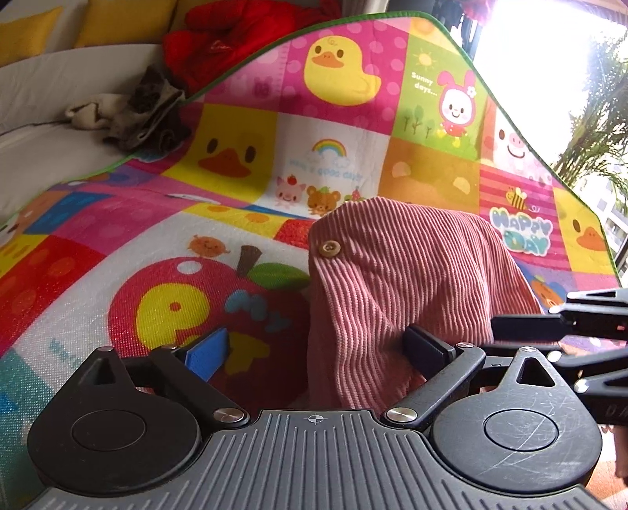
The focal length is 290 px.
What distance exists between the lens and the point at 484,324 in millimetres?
145

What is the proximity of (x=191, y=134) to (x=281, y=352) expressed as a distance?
526 mm

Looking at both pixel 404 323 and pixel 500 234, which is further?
pixel 500 234

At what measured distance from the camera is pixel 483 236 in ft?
0.626

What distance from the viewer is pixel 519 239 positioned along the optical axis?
0.441m

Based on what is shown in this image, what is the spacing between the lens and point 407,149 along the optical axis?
0.460 meters

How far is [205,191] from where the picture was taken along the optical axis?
1.473ft

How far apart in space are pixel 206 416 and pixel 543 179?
0.679 meters

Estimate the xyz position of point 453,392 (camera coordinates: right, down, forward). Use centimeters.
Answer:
(3.9, 3.7, 7.0)

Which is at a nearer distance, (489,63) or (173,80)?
(173,80)

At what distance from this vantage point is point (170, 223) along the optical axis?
9.19 inches

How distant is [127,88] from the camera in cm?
68.2

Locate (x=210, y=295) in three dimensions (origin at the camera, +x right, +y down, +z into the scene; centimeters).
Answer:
(-6.6, 2.3, 17.6)

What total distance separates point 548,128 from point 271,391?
2549mm

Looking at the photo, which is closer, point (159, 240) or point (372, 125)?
point (159, 240)

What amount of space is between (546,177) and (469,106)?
0.234 meters

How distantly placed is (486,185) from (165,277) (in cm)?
53.4

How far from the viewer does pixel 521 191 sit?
0.465 m

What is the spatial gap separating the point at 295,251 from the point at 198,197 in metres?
0.247

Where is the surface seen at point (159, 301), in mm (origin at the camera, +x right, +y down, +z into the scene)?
(-94, 26, 158)

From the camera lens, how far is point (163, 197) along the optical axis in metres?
0.293

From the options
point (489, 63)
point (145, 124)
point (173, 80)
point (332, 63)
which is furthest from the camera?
point (489, 63)

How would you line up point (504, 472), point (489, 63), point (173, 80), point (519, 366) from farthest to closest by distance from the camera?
1. point (489, 63)
2. point (173, 80)
3. point (519, 366)
4. point (504, 472)
